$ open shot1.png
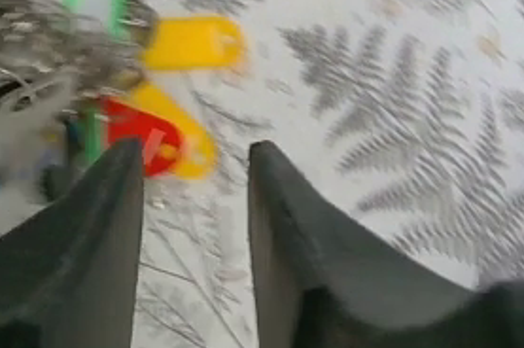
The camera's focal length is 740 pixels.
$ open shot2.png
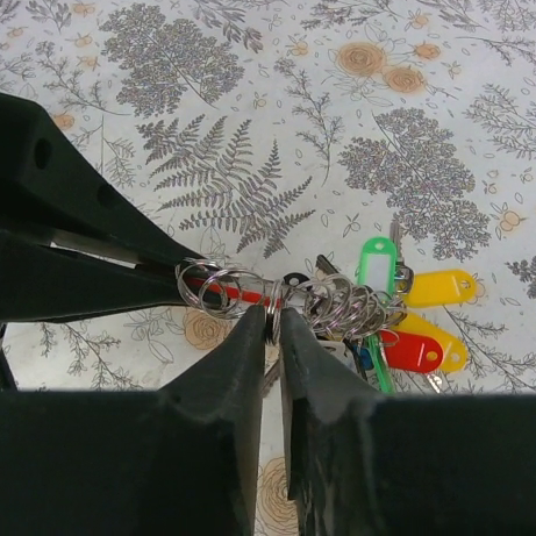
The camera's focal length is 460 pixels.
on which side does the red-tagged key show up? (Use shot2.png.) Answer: right
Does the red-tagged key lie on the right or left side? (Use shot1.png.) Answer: left
